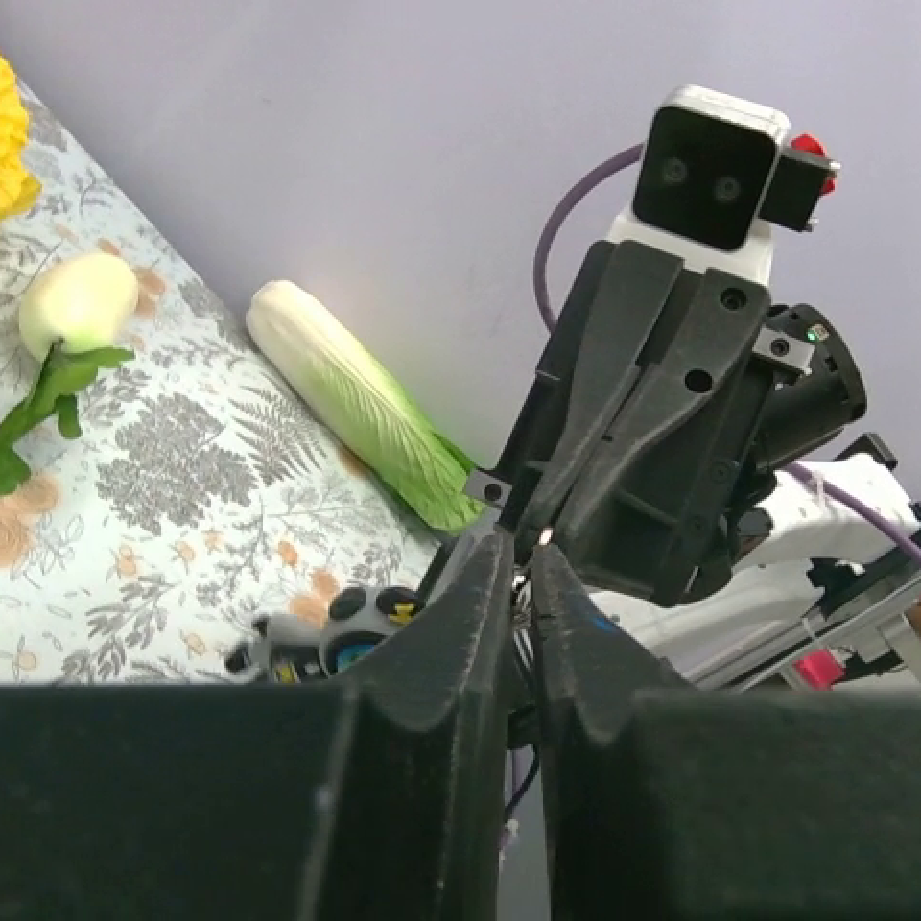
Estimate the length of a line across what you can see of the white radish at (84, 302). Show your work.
Actual size ≈ 8.6 cm
Edge pixels: (18, 317), (138, 291)
Size in the image = √((138 − 18)² + (317 − 291)²) = 123 px
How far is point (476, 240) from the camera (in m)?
0.716
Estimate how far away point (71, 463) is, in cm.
46.5
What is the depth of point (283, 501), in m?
0.614
